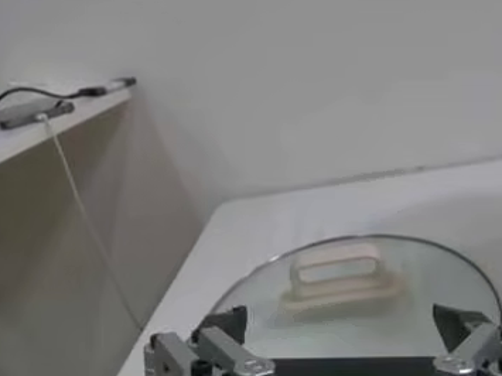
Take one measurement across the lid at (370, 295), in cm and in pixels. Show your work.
Actual span ~ 28.2 cm
Endpoints: (222, 298), (496, 293)
Span in the image = sqrt((496 - 222)**2 + (298 - 293)**2) = 274 px
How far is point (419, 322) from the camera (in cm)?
41.7
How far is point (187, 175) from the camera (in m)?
0.773
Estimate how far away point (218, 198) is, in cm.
78.3
